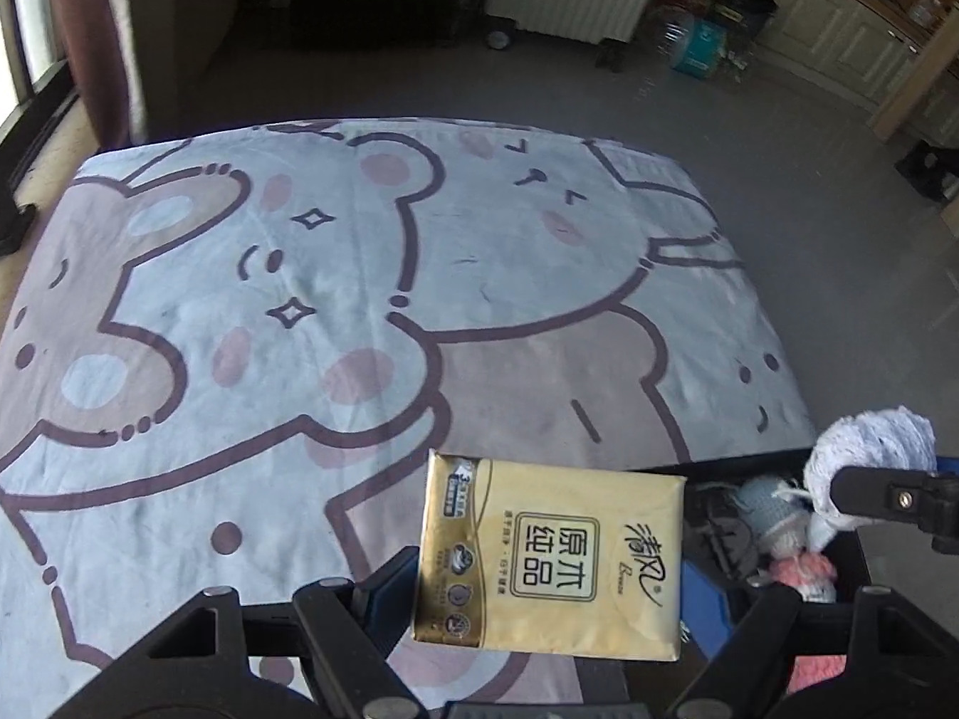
Q1. 0.1 m: is the yellow tissue pack wider than that?
A1. Nope.

Q2. How far from the camera would you say the yellow tissue pack is? I need it in m.
A2. 0.131 m.

